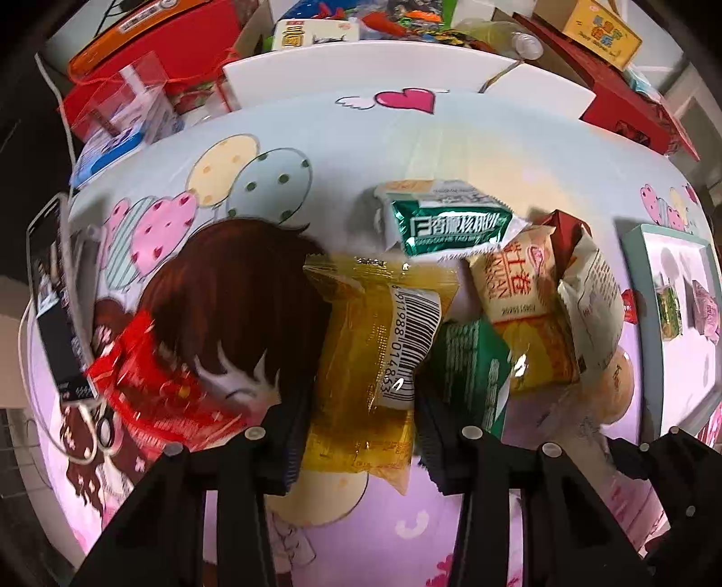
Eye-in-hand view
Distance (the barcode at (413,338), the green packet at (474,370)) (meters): 0.031
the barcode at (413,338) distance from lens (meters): 0.097
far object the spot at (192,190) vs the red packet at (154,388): spot at (192,190)
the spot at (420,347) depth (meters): 0.098
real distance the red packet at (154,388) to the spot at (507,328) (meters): 0.175
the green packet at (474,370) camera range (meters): 0.102
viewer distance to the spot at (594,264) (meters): 0.110
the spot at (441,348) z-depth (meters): 0.117
